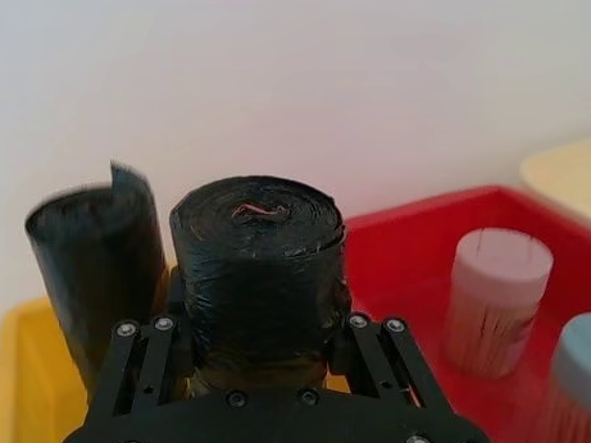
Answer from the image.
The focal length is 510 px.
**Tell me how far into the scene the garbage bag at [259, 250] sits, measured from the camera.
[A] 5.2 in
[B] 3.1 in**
[A] 5.2 in

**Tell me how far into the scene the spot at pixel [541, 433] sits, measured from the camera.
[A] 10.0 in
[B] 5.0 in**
[A] 10.0 in

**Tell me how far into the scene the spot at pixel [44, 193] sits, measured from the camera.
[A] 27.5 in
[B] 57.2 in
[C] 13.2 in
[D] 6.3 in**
[C] 13.2 in

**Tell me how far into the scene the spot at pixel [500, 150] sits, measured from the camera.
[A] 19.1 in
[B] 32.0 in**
[A] 19.1 in

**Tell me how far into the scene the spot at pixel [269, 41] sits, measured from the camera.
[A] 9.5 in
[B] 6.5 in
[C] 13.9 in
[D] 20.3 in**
[C] 13.9 in

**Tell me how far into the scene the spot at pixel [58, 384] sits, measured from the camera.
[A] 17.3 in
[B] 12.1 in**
[B] 12.1 in

